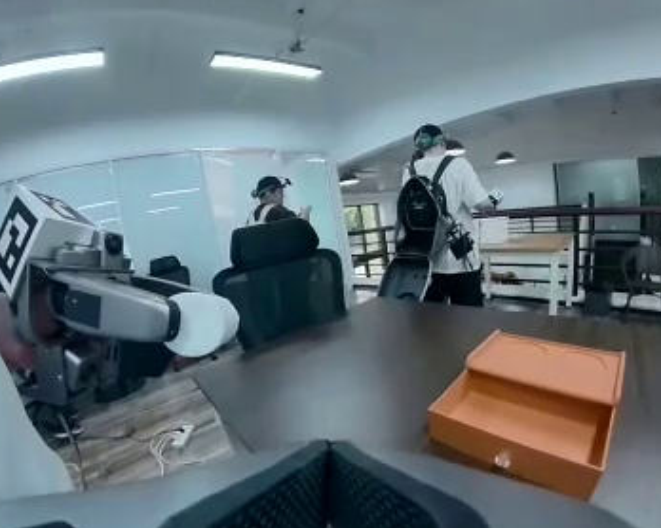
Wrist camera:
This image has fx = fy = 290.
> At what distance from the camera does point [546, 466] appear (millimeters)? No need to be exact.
246
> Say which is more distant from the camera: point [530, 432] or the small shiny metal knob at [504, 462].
point [530, 432]
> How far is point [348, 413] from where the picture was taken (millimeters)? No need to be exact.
497
